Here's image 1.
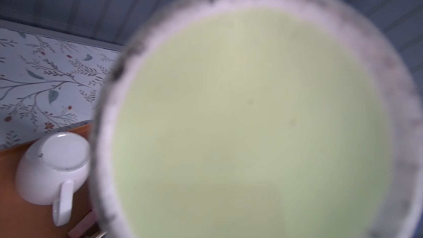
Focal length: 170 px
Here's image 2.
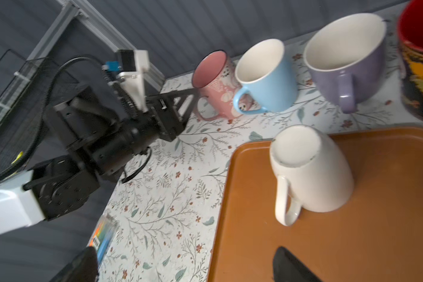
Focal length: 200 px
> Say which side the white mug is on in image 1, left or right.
left
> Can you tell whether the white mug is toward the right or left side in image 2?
right
